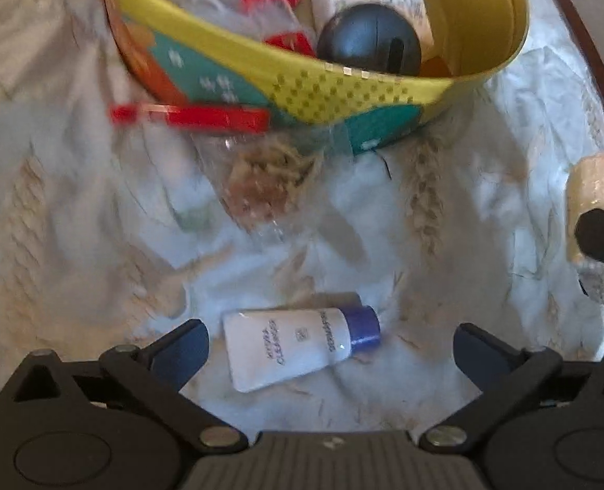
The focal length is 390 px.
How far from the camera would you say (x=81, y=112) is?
168 mm

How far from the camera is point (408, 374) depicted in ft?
0.641

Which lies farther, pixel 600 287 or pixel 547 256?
pixel 547 256

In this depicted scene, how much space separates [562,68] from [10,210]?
1.541 ft

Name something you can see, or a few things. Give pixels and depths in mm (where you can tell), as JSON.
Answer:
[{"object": "bedsheet", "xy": [52, 212], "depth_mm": 159}, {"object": "red-sealed clear bag", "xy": [255, 181]}]

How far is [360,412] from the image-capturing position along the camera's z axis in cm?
18.3

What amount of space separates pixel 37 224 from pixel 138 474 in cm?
15.4

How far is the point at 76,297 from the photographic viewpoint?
6.20 inches

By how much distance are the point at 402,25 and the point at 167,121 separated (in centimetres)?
13.6

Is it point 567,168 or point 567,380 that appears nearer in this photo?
point 567,380

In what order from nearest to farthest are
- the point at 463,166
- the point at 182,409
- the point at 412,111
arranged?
the point at 182,409 → the point at 412,111 → the point at 463,166

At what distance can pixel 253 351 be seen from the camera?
173 millimetres

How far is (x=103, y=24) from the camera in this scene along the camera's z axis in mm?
176

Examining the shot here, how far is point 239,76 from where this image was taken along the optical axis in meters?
0.142

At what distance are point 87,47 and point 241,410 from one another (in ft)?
0.679

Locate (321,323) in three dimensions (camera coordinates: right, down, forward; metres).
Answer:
(0.009, 0.037, 0.181)

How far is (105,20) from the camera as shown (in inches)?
6.96

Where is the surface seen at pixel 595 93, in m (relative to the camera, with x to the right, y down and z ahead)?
(0.344, -0.179, 0.333)
